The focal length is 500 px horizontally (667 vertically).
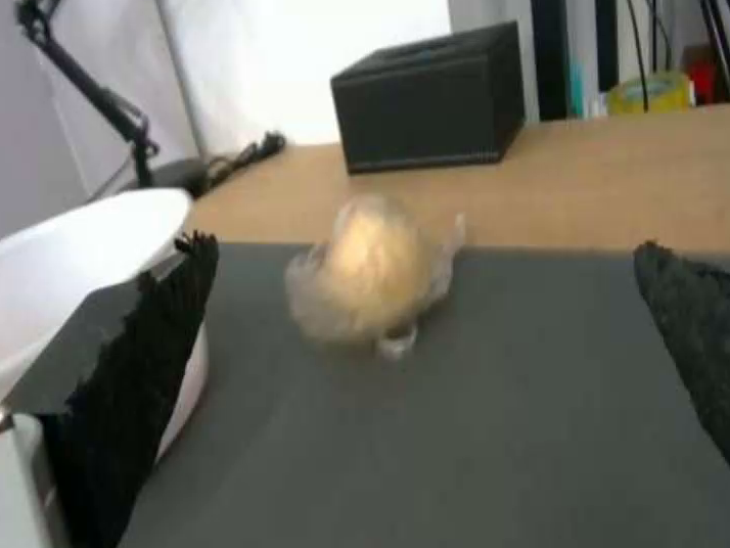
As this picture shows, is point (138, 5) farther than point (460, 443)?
Yes

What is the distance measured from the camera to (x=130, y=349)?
0.291 ft

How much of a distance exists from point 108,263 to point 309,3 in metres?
0.455

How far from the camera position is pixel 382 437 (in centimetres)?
28.7

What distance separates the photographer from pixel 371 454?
11.03 inches

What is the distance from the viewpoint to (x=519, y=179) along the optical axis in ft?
1.627

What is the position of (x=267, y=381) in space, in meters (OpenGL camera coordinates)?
(-0.067, -0.055, -0.348)

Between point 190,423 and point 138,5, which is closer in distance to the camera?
point 190,423

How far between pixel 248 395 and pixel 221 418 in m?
0.021

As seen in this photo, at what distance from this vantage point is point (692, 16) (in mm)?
2366

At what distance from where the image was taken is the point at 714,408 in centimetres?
9.4

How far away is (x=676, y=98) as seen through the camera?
29.80 inches

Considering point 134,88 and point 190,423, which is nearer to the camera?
point 190,423

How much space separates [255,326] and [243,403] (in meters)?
0.078

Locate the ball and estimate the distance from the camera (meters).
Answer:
(371, 277), 0.329 meters

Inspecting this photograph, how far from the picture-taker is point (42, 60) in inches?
42.52

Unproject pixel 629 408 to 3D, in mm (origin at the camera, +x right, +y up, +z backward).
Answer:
(139, -53, -259)

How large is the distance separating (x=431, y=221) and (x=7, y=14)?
3.372ft
